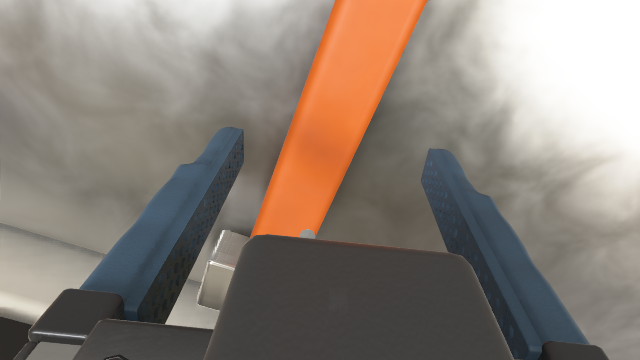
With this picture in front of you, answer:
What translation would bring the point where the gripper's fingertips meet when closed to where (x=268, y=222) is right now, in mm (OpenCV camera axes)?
(-42, 40, 90)

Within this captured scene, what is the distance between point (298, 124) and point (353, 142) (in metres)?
0.04

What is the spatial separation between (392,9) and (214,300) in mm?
230

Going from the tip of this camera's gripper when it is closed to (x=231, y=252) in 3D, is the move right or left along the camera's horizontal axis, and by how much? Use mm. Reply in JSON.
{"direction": "left", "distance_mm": 72}

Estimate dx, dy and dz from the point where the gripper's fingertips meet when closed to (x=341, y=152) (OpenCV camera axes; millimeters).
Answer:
(7, -6, 60)

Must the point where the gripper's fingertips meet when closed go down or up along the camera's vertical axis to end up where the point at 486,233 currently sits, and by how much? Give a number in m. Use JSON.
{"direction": "down", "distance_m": 0.027}

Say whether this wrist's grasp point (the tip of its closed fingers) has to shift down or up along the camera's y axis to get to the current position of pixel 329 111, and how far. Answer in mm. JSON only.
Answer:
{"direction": "up", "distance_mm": 28}

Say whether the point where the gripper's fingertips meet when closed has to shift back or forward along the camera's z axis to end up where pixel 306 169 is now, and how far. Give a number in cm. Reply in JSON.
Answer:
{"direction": "forward", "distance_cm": 6.7}

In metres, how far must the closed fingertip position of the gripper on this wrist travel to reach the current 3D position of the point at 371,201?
0.13

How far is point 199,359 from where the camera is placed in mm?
57

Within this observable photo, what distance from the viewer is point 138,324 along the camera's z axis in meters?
0.06

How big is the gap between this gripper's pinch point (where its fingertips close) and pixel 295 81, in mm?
99

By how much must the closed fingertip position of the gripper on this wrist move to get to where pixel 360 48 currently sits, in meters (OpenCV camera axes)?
(0.015, -0.058, 0.029)

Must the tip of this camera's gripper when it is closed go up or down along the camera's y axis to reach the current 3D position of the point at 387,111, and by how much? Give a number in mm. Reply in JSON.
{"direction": "up", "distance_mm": 36}

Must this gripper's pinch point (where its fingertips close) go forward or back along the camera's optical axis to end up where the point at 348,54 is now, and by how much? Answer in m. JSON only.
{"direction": "forward", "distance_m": 0.031}

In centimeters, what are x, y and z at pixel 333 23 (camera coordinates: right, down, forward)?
(0.7, -8.1, 19.4)

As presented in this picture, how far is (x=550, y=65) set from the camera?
0.23 meters

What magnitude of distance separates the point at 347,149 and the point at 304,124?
0.03 meters

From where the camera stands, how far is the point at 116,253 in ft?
0.29

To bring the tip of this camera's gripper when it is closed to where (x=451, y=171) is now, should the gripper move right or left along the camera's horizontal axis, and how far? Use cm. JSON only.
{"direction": "right", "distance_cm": 4.4}
